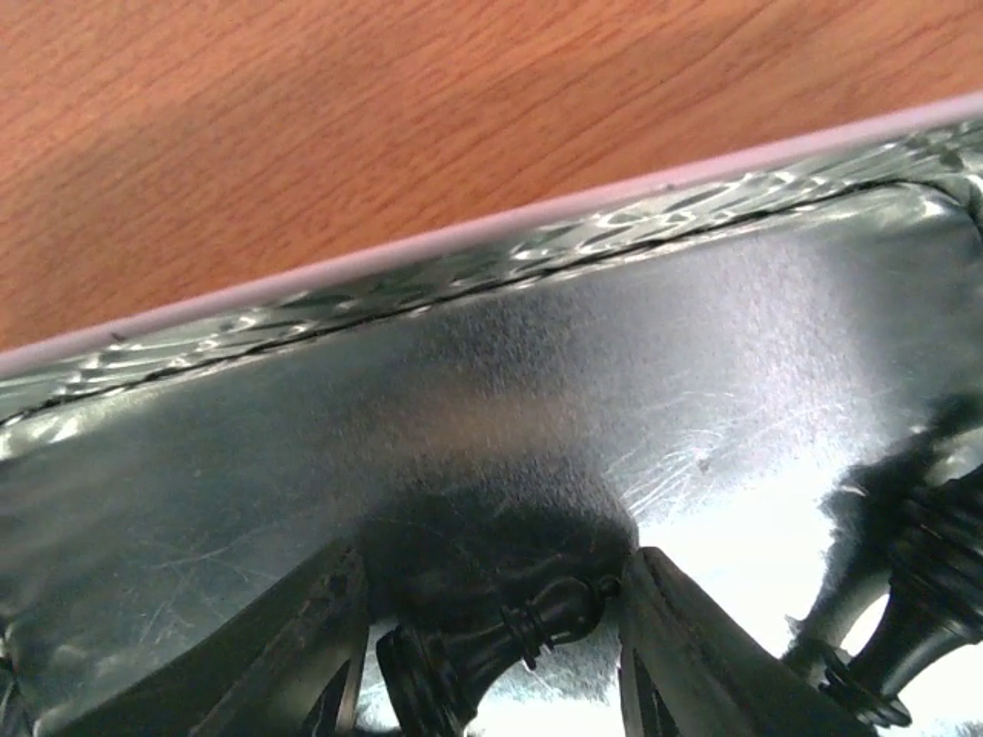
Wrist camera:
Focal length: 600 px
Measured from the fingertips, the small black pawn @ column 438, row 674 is 2 cm away.
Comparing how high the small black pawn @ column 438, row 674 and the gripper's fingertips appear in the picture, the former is lower.
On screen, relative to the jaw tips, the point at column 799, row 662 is lower.
